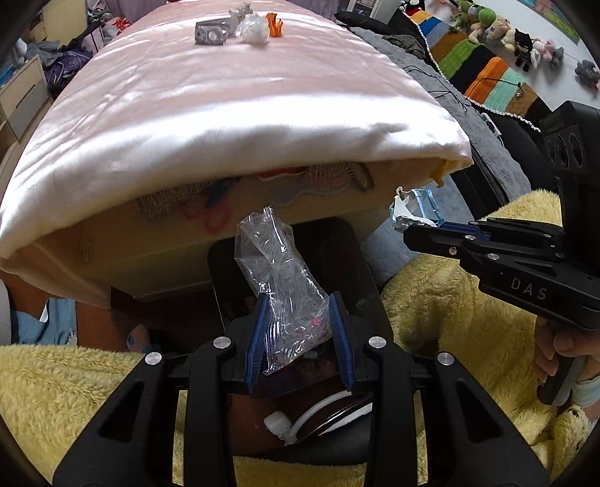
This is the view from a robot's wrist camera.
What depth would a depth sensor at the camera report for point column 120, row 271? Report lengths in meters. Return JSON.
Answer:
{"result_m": 0.256}
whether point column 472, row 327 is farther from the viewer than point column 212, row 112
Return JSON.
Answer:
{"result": true}
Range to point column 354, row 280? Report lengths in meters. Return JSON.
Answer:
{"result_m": 0.289}
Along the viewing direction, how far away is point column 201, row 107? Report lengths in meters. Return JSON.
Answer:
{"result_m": 0.136}
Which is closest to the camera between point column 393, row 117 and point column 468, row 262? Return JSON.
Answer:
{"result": "point column 468, row 262"}
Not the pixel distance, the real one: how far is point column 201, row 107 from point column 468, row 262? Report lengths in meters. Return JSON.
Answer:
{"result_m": 0.199}
